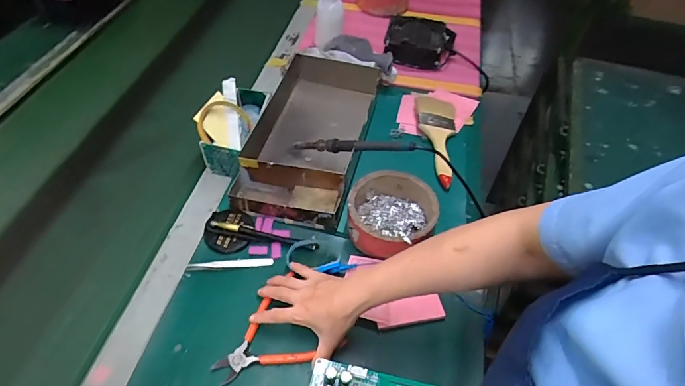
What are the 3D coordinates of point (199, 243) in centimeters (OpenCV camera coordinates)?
(-20.0, 7.0, 57.8)

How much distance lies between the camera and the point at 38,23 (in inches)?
35.53

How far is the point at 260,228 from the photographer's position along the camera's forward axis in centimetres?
59.8

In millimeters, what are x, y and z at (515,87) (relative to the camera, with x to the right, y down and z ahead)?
(944, -572, 2262)

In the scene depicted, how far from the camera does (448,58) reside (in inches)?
34.61

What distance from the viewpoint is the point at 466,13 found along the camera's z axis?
3.451 feet

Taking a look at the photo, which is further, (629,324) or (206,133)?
(206,133)

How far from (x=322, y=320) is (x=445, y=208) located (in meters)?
0.290

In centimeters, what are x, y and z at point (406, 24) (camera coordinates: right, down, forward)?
(13.5, -35.6, 87.9)

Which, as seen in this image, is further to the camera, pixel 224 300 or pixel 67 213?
pixel 67 213

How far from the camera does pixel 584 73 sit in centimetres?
100.3

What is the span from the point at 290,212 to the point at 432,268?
0.794 ft

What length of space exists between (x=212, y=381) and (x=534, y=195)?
90.4 centimetres

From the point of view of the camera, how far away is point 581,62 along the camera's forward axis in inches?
39.53

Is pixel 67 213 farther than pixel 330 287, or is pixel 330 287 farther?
pixel 67 213

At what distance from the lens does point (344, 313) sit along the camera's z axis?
1.459 feet

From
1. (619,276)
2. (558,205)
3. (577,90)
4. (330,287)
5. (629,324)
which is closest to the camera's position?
(629,324)

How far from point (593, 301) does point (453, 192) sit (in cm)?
39.9

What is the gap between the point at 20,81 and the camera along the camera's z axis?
0.788 metres

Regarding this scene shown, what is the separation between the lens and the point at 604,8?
3.010ft

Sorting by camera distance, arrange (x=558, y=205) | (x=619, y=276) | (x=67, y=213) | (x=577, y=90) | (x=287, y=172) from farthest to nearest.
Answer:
(x=577, y=90)
(x=67, y=213)
(x=287, y=172)
(x=558, y=205)
(x=619, y=276)

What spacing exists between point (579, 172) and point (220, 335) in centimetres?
67.0

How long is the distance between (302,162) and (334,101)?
6.24 inches
